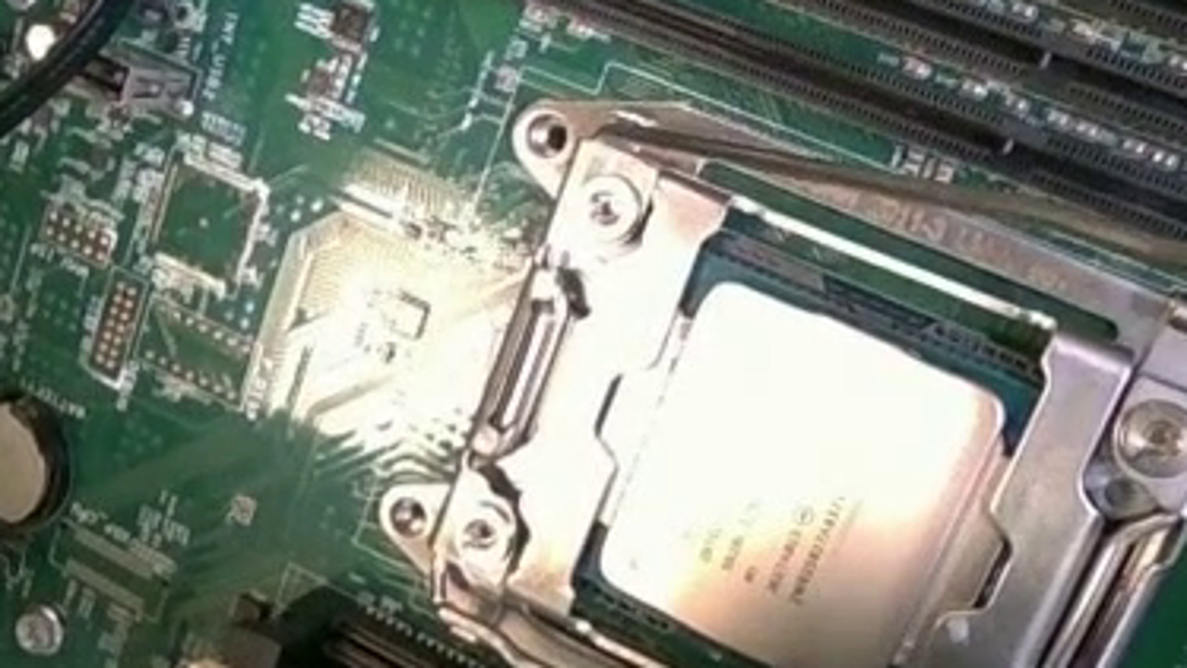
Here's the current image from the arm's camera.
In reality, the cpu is 4 centimeters wide.
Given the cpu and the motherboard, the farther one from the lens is the motherboard.
